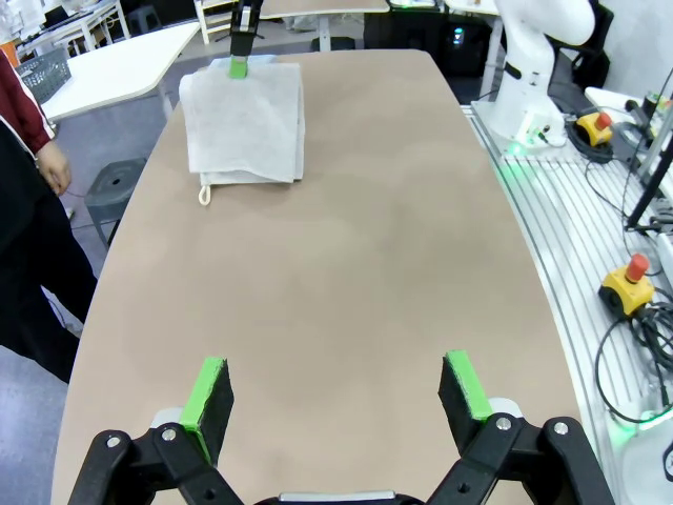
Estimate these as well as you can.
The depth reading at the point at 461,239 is 49 cm.
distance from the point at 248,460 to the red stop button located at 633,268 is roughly 63 cm
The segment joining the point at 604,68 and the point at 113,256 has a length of 335 cm.
